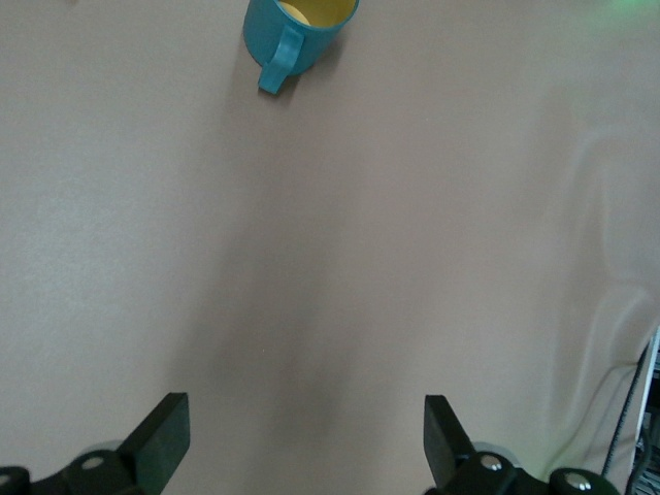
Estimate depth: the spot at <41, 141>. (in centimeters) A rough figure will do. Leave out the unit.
32
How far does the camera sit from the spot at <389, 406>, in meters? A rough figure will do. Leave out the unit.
0.44
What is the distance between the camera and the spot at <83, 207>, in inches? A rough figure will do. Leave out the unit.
13
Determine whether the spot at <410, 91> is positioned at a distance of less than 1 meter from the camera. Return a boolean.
True
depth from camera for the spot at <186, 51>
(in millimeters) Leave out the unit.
362
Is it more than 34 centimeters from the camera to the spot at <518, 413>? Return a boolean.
True
